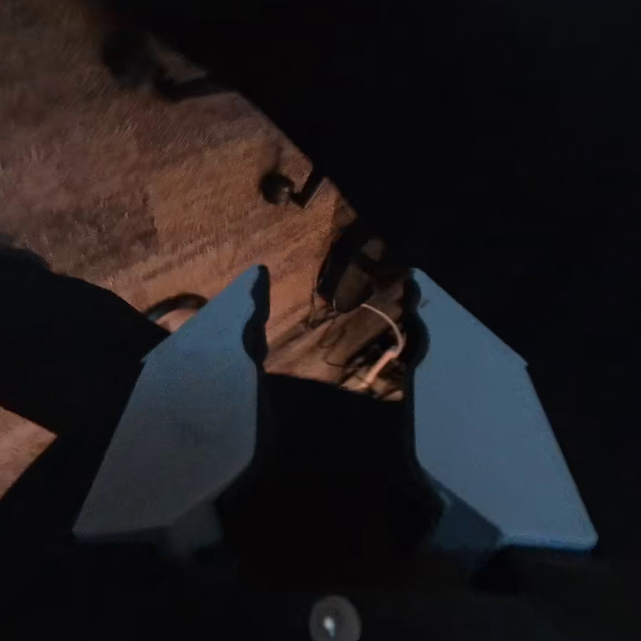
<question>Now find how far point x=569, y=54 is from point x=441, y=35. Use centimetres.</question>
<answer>6.2 cm</answer>
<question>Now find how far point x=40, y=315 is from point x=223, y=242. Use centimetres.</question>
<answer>66.0 cm</answer>
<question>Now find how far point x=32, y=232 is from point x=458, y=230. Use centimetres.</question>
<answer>66.6 cm</answer>
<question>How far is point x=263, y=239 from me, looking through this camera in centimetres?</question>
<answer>108.4 cm</answer>
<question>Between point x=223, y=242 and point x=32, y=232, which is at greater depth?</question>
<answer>point x=223, y=242</answer>
